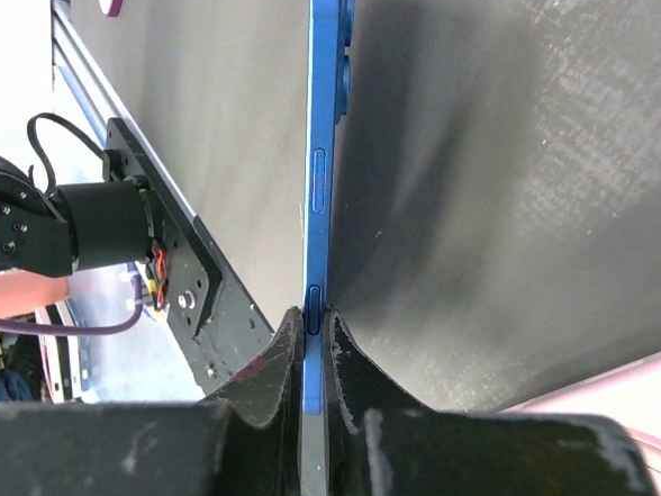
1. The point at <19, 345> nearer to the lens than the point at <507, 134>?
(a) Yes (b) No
b
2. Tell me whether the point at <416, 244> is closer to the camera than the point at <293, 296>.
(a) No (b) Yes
b
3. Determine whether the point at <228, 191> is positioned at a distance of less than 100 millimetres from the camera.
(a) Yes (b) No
b
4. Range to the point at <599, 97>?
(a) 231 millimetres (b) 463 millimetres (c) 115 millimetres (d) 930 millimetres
c
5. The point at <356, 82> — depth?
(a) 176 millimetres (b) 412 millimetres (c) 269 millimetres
a
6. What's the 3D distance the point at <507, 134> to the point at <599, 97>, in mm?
26 millimetres
